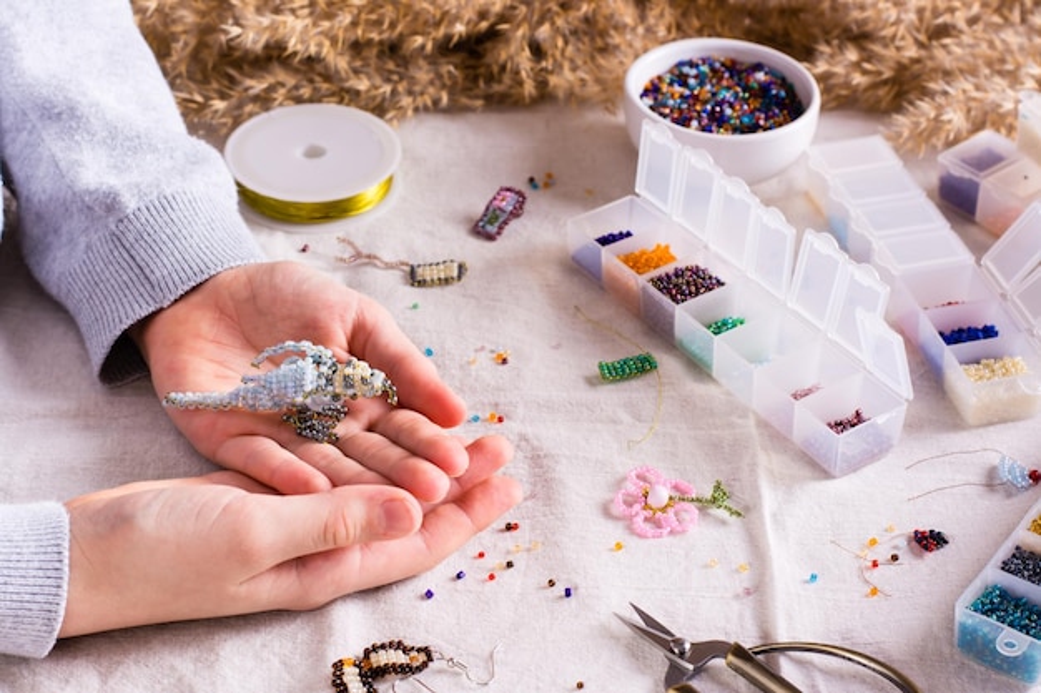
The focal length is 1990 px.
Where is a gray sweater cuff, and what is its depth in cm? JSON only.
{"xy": [150, 273], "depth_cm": 73.8}
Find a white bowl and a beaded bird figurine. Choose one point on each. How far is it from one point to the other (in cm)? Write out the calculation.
White bowl: at (729, 147), depth ≈ 80.8 cm
Beaded bird figurine: at (298, 389), depth ≈ 67.8 cm
Gap in the image plane ≈ 18.7 cm
Depth gap = 80.8 - 67.8 = 13.0 cm
Total distance = √(gap in the image plane² + depth gap²) = √(18.7² + 13.0²) = 22.8 cm
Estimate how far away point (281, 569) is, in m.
0.648
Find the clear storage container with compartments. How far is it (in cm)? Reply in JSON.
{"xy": [754, 303], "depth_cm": 75.5}
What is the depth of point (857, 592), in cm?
66.8
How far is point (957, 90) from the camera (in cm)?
85.8
